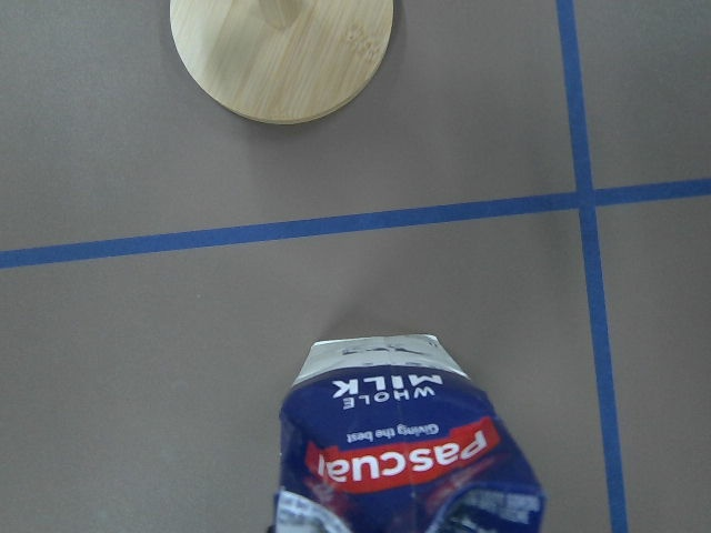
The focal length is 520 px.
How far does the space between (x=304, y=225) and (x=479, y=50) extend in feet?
0.487

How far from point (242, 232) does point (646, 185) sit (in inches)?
9.58

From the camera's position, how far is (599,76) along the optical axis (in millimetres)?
310

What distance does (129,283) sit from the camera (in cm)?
31.1

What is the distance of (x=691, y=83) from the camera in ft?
1.015

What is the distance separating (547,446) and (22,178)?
1.163 ft

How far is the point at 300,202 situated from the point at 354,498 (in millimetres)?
204

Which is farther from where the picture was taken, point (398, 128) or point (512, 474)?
point (398, 128)

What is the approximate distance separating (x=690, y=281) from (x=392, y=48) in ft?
0.744

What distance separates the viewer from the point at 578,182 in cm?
30.9

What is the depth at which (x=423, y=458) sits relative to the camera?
0.145 meters

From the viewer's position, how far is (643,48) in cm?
31.0

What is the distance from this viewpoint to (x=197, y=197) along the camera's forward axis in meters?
0.311

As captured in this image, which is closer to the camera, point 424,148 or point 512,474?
point 512,474

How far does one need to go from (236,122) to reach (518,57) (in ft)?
0.570

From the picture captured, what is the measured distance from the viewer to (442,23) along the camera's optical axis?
31.0 centimetres

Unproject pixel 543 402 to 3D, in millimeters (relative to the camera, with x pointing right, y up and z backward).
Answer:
(112, -80, -309)

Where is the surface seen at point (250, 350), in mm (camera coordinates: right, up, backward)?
(-63, -48, -310)

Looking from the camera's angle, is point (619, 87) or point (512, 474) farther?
point (619, 87)

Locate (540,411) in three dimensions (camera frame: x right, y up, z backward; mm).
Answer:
(110, -85, -309)

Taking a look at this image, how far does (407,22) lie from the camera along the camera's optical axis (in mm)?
311
